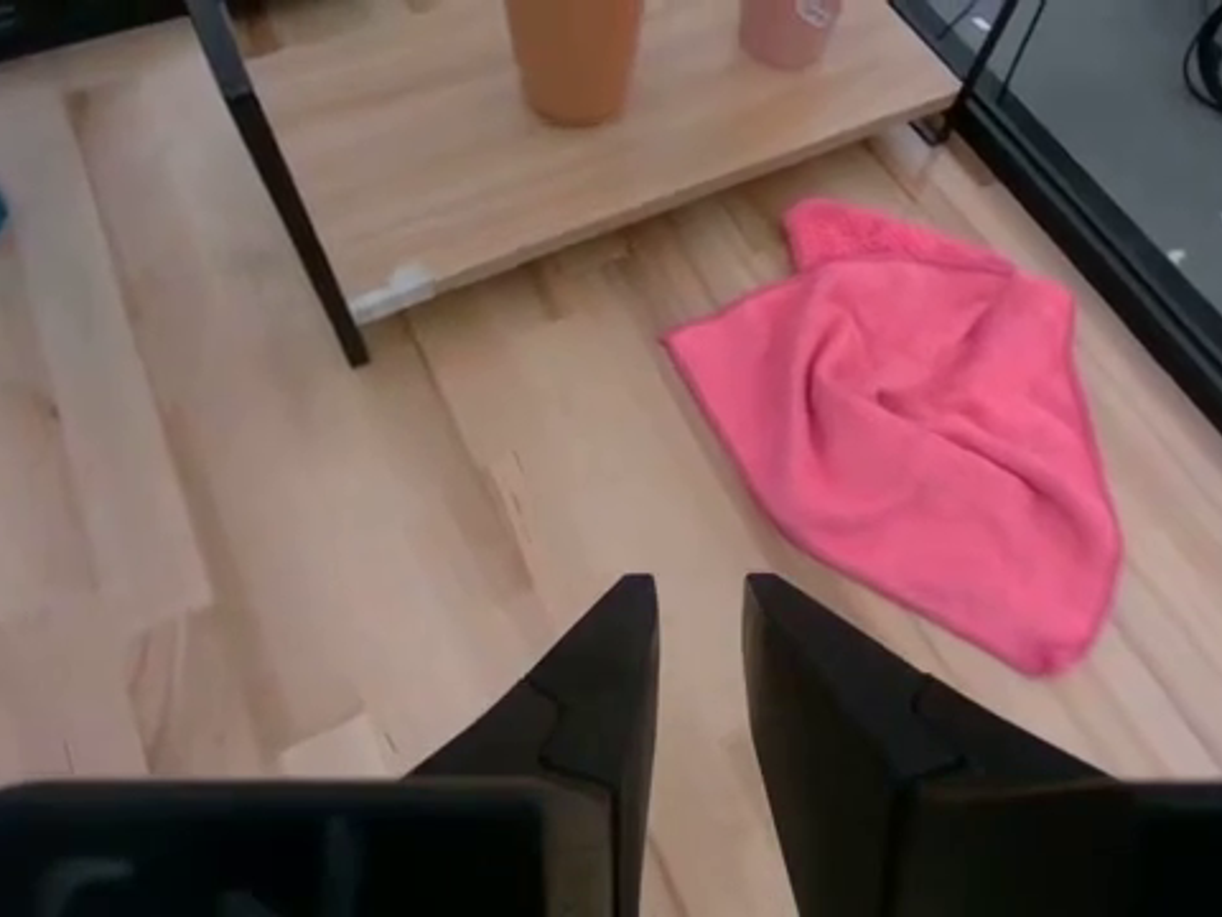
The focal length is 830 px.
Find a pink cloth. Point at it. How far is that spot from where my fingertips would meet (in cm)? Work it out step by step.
Where the fingertips would meet: at (714, 607), depth ≈ 10.9 cm
Pink cloth: at (884, 383), depth ≈ 44.3 cm
Ahead = object depth - fingertip depth = 44.3 - 10.9 = 33.4 cm
Right of the fingertips ≈ 12.4 cm
Down from the fingertips ≈ -6.3 cm
Distance = √(ahead² + right² + down²) = √(33.4² + 12.4² + (-6.3)²) = 36.2 cm
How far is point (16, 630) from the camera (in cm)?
38.1
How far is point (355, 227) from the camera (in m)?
0.44
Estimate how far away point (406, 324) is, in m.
0.47
